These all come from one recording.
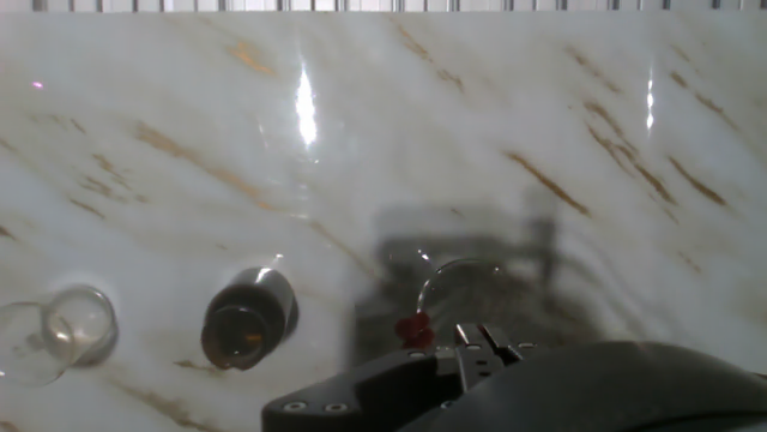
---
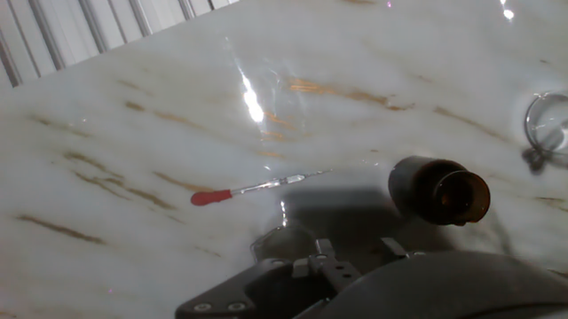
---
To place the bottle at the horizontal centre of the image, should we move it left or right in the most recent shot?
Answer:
left
